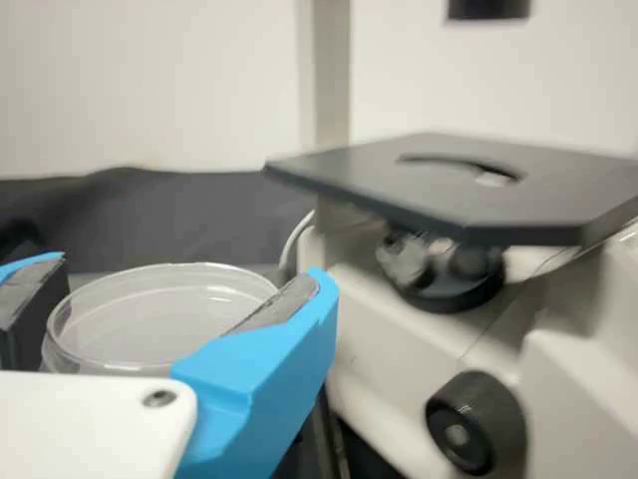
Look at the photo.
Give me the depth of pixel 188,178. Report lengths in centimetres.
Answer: approximately 99.8 cm
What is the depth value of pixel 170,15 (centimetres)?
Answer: approximately 97.4 cm
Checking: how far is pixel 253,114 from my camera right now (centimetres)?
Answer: approximately 107.3 cm
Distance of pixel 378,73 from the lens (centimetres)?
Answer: approximately 98.6 cm
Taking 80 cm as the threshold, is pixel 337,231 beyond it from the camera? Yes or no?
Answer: no
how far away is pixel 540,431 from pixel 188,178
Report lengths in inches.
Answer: approximately 36.1 in
